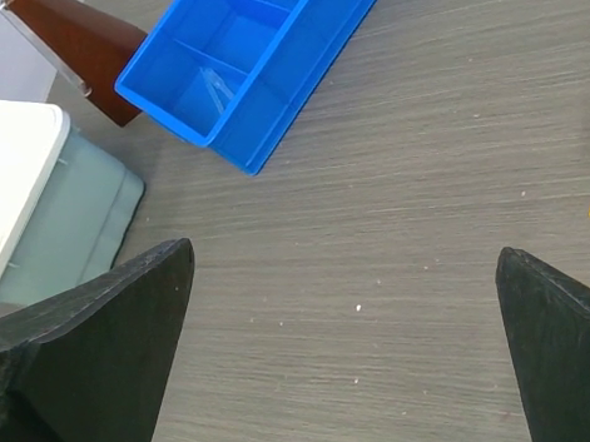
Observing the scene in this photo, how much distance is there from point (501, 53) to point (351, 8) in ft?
0.57

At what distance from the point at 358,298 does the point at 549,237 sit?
17.2cm

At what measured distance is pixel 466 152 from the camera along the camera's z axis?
47.9 cm

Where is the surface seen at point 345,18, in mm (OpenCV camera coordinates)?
(55, -220, 576)

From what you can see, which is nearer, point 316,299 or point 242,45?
point 316,299

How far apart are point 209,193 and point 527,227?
0.35 metres

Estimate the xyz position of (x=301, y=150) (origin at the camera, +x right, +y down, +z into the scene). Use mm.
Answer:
(8, -75, 582)

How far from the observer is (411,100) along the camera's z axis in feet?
1.73

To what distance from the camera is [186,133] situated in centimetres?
55.5

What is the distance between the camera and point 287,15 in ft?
1.93

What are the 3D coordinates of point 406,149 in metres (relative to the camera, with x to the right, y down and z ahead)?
(0.108, -0.069, 0.513)

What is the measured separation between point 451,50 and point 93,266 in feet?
1.53

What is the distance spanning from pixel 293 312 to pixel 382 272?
96 millimetres

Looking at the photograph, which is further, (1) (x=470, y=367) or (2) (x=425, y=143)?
(2) (x=425, y=143)

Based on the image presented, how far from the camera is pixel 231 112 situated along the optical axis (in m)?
0.53

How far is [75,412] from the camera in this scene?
0.312 ft

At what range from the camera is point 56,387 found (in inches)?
3.51

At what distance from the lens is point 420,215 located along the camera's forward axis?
0.48m

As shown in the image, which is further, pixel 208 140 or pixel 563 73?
pixel 208 140

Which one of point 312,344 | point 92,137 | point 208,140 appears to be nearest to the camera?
point 312,344

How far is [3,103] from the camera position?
62.8cm

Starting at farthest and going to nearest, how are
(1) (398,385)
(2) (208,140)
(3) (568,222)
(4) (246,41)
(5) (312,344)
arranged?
(4) (246,41), (2) (208,140), (5) (312,344), (1) (398,385), (3) (568,222)

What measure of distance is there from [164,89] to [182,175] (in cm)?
11.5
